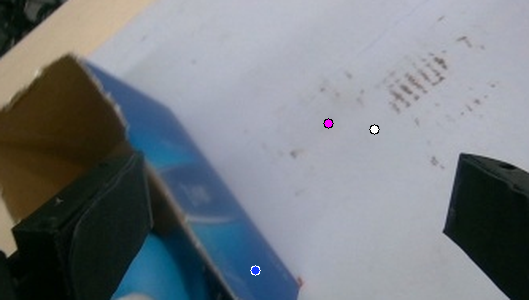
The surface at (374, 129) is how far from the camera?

36.3 cm

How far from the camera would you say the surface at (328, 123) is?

37.0 cm

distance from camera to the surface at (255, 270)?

26.8 cm

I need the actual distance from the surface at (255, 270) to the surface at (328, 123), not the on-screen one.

17.7 cm

